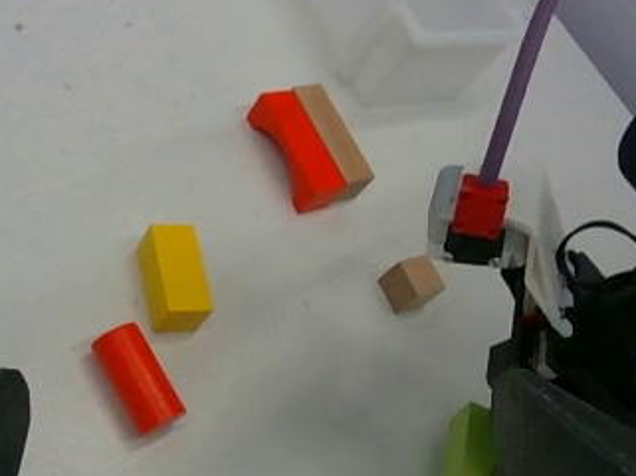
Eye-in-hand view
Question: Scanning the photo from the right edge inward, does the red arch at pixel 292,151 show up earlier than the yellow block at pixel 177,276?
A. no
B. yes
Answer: B. yes

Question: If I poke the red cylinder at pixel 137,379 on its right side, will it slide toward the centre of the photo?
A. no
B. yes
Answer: A. no

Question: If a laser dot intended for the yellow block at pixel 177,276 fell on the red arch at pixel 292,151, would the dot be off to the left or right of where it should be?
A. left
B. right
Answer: B. right

